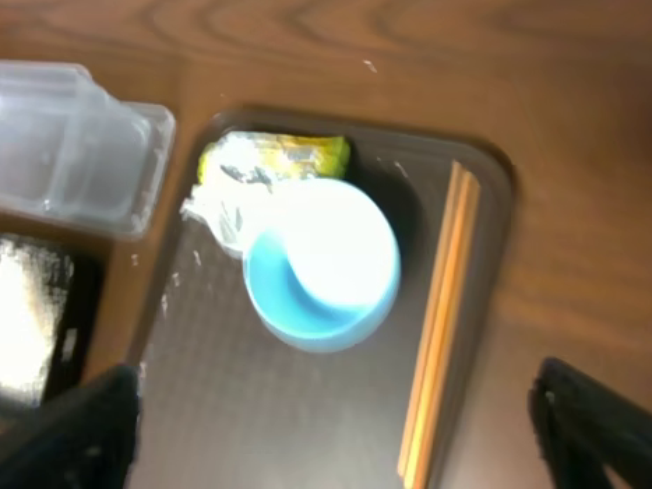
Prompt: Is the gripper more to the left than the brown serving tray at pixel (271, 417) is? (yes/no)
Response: No

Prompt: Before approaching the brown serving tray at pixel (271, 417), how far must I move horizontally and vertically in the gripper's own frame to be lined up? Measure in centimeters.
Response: left: 4.9 and down: 22.3

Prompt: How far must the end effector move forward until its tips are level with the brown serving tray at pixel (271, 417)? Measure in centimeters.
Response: 20.8

